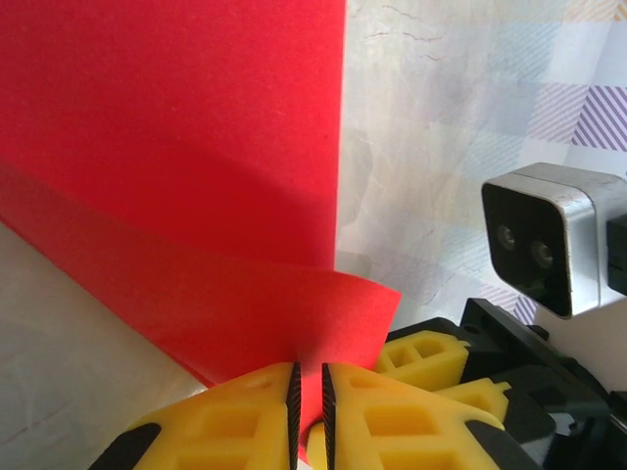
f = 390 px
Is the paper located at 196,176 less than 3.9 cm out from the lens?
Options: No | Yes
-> No
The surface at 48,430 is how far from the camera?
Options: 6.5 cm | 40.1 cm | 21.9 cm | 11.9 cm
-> 6.5 cm
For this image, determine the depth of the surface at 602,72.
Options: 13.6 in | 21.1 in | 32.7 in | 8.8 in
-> 21.1 in
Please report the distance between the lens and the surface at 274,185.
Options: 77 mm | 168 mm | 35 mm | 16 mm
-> 77 mm
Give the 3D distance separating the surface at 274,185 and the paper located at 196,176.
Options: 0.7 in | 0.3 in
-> 0.7 in
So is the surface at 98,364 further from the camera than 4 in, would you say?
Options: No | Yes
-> No
